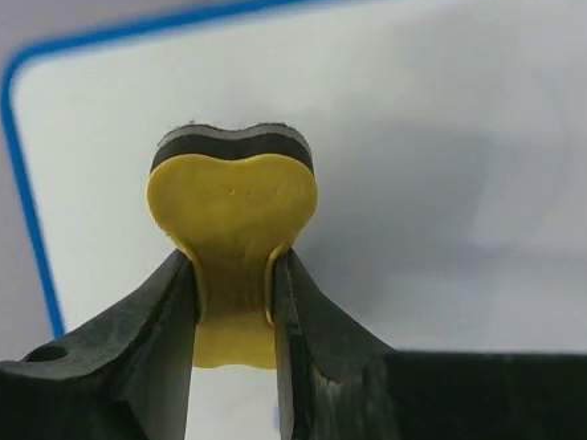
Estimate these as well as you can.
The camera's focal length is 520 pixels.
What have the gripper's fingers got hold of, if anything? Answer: A yellow-and-black eraser
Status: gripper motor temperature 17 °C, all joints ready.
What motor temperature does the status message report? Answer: 17 °C
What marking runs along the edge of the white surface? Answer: A blue border
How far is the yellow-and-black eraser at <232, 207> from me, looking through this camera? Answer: 4.7 inches
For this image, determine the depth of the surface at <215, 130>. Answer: 4.9 inches
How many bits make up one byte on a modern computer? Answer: Eight bits
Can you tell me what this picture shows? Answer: Dark gripper fingers hold a yellow object with a dark layer along its top, in front of a blurry white surface with a blue border.
